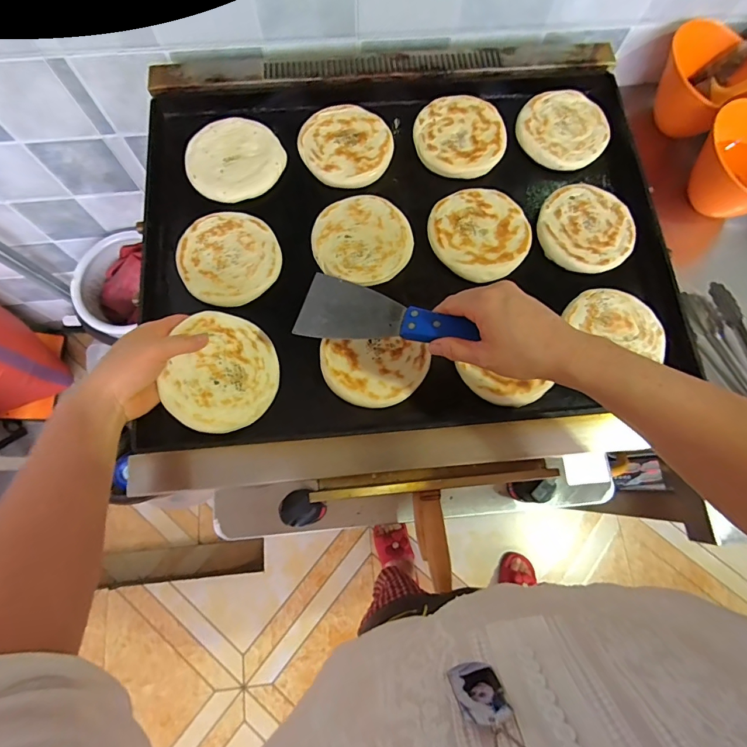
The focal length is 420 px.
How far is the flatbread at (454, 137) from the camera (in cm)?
57.8
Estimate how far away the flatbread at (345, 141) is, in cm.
57.1
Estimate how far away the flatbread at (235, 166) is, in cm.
56.8
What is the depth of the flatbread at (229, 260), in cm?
52.9
